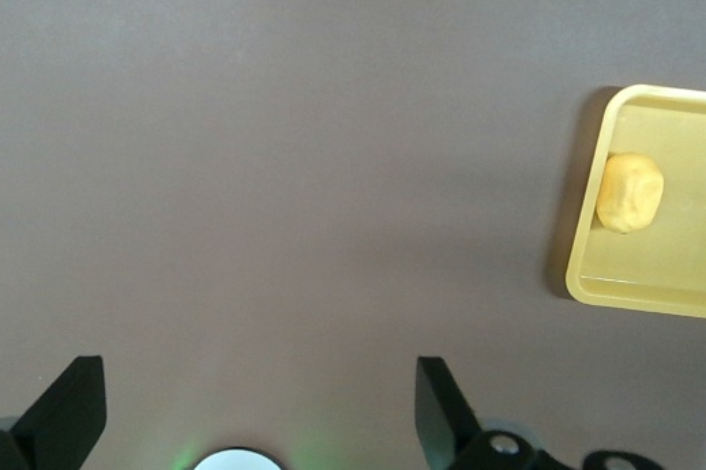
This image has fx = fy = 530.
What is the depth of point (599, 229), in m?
0.629
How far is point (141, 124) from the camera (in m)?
0.635
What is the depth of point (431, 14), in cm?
59.2
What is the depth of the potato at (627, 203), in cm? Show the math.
Actual size ≈ 8.9 cm
Edges: (620, 232), (640, 154)
Apparent size = sqrt((640 - 620)^2 + (232 - 154)^2) = 81 px
Depth = focal length * actual size / apparent size = 530 * 8.9 / 81 = 58.2 cm
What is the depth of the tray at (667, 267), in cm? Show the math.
Actual size ≈ 25.8 cm
Edges: (644, 309), (670, 88)
Apparent size = sqrt((670 - 644)^2 + (309 - 88)^2) = 223 px
Depth = focal length * actual size / apparent size = 530 * 25.8 / 223 = 61.3 cm
